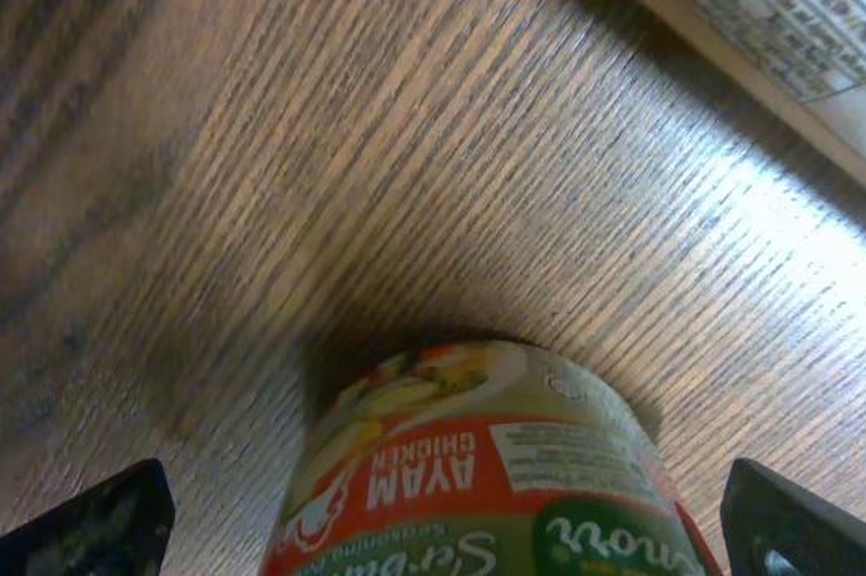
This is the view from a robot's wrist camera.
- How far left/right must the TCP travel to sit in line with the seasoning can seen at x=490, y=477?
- 0.5 centimeters to the right
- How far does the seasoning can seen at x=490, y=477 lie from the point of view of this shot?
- 6.1 centimeters
